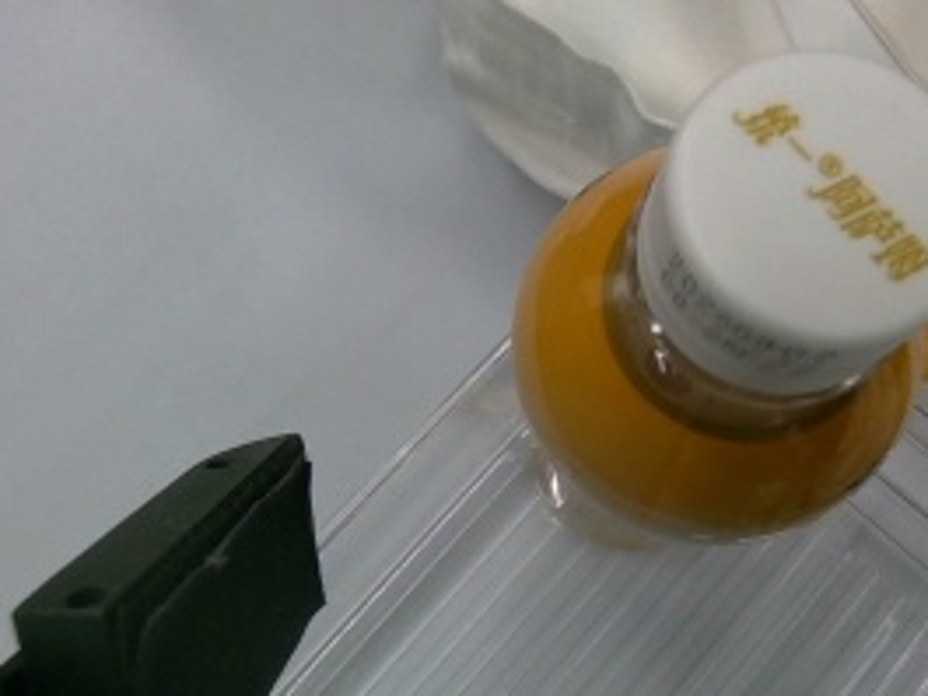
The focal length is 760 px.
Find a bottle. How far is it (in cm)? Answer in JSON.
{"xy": [744, 271], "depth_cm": 6.6}
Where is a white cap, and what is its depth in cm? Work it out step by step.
Position in the image: (810, 225)
Edges: (679, 346), (926, 98)
Apparent size = sqrt((926 - 679)^2 + (346 - 98)^2) = 350 px
True size ≈ 3.2 cm
Depth = focal length * true size / apparent size = 760 * 3.2 / 350 = 6.9 cm
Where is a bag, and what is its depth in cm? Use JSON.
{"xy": [579, 75], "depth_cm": 16.9}
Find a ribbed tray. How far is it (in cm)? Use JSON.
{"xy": [551, 687], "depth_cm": 22.0}
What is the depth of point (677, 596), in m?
0.226
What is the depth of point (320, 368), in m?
0.235
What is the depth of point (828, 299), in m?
0.066
